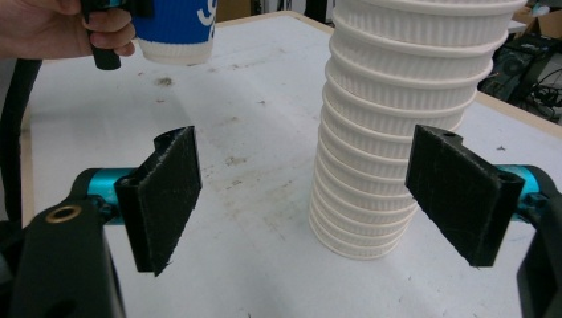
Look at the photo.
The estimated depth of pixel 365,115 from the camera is 14.2 centimeters.
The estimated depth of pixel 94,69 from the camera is 45.4 centimeters.
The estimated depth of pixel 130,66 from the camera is 46.1 centimeters.
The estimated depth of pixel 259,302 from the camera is 19.6 centimeters.
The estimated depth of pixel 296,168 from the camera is 29.1 centimeters.
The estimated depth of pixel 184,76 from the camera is 44.0 centimeters.
